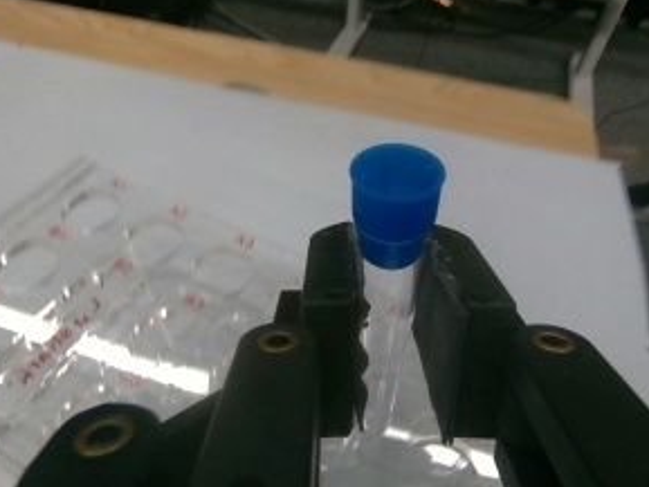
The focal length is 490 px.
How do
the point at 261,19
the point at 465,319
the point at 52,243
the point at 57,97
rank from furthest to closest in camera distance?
the point at 261,19, the point at 57,97, the point at 52,243, the point at 465,319

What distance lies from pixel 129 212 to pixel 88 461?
0.108m

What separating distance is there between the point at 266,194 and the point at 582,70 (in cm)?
152.3

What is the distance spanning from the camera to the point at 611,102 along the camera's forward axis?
145.8 cm

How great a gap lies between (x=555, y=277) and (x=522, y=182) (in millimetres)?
65

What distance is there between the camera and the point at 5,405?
0.177 metres

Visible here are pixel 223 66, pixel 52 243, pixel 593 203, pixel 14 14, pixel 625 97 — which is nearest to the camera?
pixel 52 243

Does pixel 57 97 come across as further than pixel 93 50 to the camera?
No

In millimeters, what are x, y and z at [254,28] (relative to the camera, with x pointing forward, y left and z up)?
(1676, 238, 742)

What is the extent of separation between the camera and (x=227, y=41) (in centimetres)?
39.6

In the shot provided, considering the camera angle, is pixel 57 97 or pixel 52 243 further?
pixel 57 97

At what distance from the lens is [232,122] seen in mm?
294

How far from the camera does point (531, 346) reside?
67 millimetres

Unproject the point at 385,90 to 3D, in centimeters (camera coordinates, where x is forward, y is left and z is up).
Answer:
(35.7, -4.5, 11.2)

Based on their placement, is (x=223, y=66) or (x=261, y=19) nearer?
(x=223, y=66)

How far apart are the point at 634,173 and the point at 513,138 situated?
3.792 feet

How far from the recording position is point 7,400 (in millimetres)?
179

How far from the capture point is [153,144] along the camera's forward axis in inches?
10.94

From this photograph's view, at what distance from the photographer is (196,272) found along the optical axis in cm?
21.6

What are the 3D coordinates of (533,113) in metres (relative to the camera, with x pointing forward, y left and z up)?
(0.346, -0.151, 0.094)

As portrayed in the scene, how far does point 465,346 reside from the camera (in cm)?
7.5

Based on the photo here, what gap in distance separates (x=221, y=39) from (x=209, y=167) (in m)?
0.181

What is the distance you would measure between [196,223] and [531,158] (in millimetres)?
192
